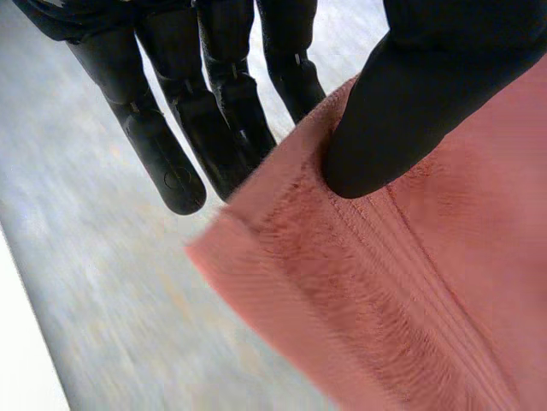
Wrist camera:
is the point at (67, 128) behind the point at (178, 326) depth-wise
Yes.

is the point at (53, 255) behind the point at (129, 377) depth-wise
Yes.

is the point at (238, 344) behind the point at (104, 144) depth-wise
No.

